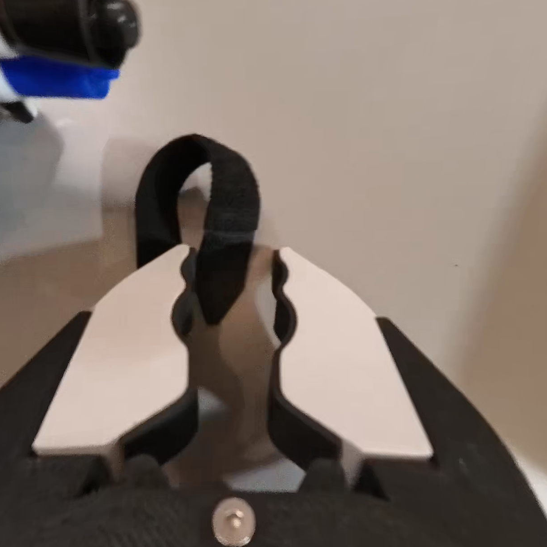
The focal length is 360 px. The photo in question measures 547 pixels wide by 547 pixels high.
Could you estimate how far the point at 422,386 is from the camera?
0.264ft

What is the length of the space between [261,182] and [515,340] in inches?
4.72

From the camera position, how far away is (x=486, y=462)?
6.7 cm

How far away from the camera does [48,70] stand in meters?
0.086

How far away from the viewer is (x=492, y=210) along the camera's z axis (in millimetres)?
165

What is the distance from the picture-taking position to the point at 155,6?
0.165 metres

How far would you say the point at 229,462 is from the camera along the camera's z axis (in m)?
0.132

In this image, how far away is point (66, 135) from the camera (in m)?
0.147

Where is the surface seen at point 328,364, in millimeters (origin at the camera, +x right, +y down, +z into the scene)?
(11, 20, 83)

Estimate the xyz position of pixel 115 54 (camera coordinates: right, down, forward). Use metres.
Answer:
(-0.035, -0.048, 0.075)

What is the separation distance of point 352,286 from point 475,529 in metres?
0.099

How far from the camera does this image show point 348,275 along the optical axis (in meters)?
0.152

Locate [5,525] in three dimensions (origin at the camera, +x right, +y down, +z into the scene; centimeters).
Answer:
(-4.0, 3.7, 4.9)

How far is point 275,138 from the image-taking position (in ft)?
0.524

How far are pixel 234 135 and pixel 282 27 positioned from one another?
2.40 inches
